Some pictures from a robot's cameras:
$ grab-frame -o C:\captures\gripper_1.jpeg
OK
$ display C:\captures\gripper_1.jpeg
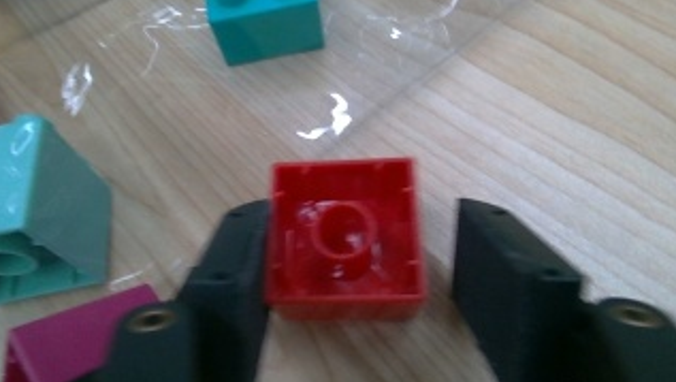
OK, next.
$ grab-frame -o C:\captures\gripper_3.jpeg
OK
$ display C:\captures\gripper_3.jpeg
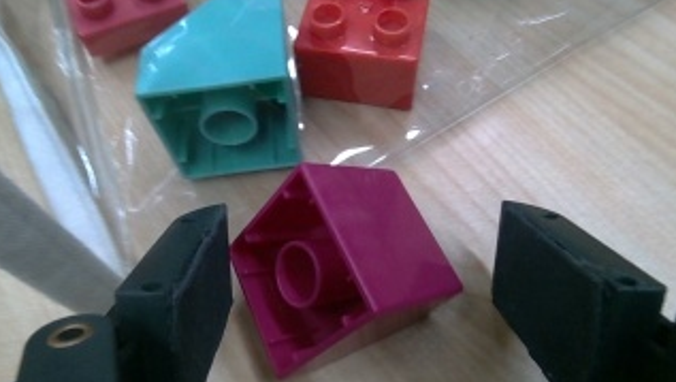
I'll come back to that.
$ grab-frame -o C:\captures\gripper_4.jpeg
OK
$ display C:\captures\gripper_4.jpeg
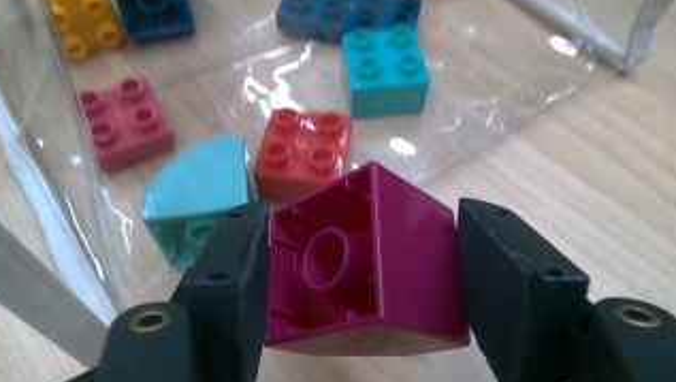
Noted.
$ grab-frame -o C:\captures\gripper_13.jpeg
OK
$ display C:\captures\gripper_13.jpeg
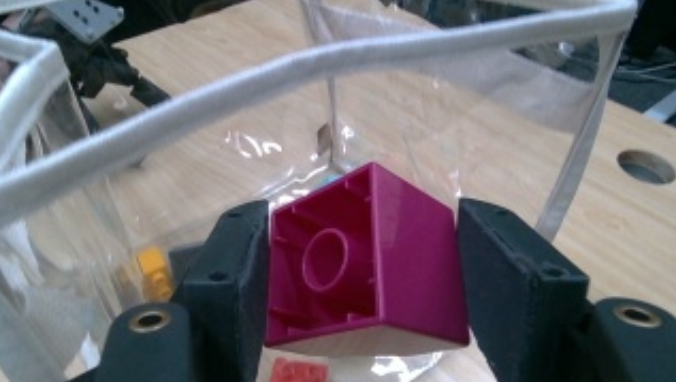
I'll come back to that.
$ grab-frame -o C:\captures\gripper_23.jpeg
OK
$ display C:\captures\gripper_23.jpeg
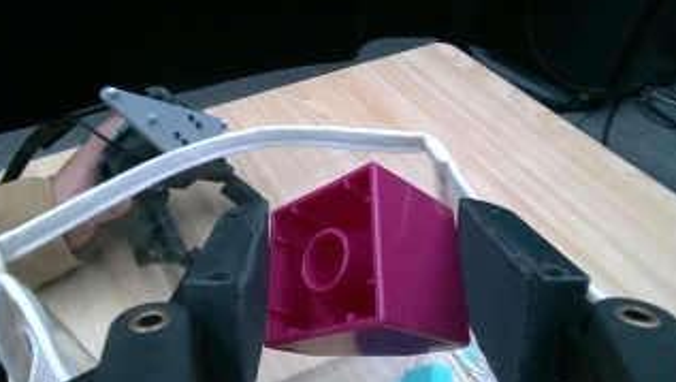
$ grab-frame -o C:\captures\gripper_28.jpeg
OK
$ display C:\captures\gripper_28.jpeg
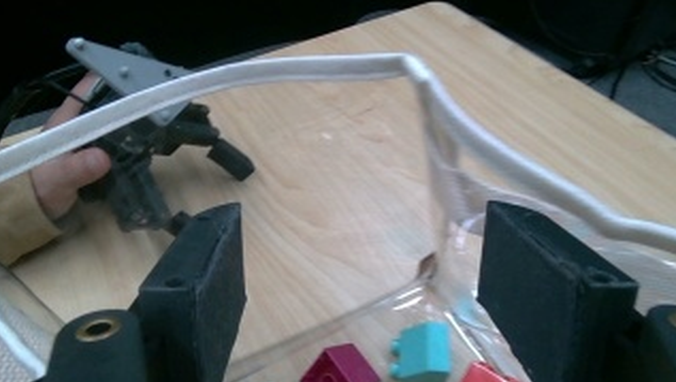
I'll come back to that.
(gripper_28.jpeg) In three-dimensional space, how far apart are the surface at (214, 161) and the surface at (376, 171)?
about 14.6 cm
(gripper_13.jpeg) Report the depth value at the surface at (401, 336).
about 9.0 cm
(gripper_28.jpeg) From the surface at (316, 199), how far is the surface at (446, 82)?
about 22.0 cm
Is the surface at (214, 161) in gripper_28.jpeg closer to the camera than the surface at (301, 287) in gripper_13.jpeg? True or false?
false
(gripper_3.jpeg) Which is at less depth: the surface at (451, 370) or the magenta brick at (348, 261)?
the magenta brick at (348, 261)
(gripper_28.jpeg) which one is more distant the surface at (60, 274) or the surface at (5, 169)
the surface at (60, 274)
